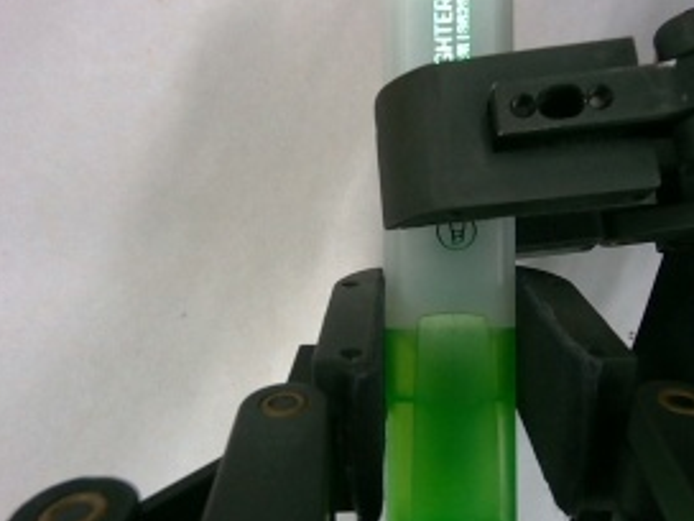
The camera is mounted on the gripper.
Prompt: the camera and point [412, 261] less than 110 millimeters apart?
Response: yes

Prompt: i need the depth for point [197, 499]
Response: roughly 66 millimeters

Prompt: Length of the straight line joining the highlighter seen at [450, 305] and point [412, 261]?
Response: roughly 9 millimeters

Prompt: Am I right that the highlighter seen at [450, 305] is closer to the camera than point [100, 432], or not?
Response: yes

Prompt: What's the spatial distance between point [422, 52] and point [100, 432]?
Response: roughly 137 millimeters

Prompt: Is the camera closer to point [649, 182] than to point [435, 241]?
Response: yes

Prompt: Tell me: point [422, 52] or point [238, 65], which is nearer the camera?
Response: point [422, 52]

